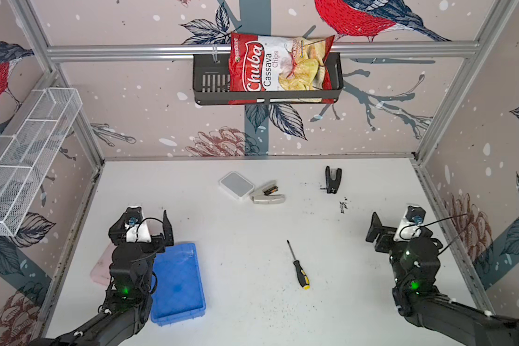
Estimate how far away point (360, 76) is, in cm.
103.9
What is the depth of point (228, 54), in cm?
89.8
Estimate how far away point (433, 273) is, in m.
0.671
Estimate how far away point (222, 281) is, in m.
0.926
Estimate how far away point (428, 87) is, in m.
1.060
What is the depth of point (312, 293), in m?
0.910
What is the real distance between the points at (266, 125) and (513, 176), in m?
0.706
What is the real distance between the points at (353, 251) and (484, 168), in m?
0.422
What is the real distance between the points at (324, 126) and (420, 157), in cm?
38.8
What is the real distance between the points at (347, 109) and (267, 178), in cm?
35.1
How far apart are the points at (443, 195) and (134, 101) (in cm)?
107.6
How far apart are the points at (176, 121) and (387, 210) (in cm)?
75.7
